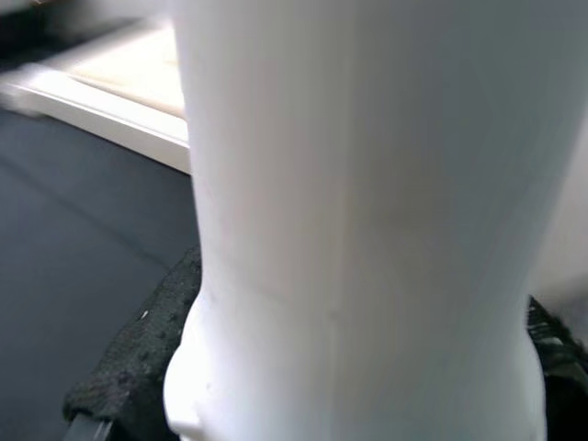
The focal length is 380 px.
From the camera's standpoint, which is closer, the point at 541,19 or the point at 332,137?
the point at 332,137

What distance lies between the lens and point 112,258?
276 mm

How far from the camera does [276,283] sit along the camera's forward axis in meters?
0.061

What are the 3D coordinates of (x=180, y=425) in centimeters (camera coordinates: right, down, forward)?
(-1.8, 3.2, 5.8)

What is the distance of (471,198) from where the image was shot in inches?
2.37

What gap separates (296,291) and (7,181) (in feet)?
1.445

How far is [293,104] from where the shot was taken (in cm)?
5.1

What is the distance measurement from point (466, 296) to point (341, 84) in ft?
0.140

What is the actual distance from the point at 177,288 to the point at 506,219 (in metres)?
0.064

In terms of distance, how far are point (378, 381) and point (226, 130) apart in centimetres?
4.7

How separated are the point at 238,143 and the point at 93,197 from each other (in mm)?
331

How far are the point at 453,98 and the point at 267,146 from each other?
27 mm

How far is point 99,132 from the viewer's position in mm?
434

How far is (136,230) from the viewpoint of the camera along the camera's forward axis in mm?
296

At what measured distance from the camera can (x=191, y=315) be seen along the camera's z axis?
7.3 cm

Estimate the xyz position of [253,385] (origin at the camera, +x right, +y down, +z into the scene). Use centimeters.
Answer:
(-0.7, 2.7, 6.1)

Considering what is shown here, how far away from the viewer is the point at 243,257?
6.4cm

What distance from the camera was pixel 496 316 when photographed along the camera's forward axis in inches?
2.65

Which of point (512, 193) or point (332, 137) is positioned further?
point (512, 193)

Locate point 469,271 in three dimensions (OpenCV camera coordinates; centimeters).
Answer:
(3.0, 0.9, 6.5)
